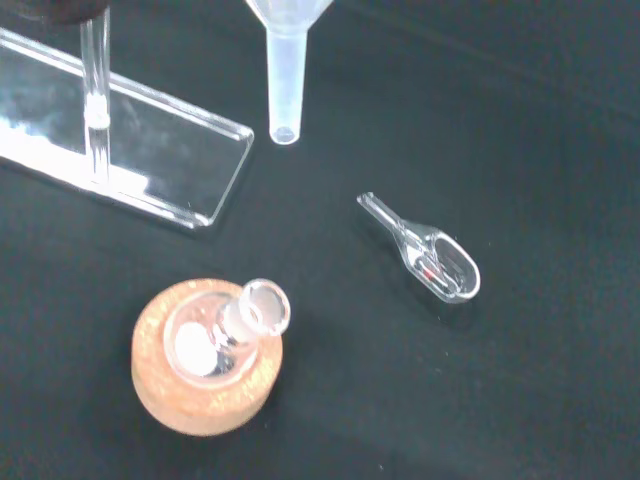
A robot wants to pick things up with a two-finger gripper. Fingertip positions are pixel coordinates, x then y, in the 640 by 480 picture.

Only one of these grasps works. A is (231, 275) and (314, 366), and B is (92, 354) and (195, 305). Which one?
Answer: A

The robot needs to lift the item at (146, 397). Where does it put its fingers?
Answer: [[240, 271], [285, 397]]

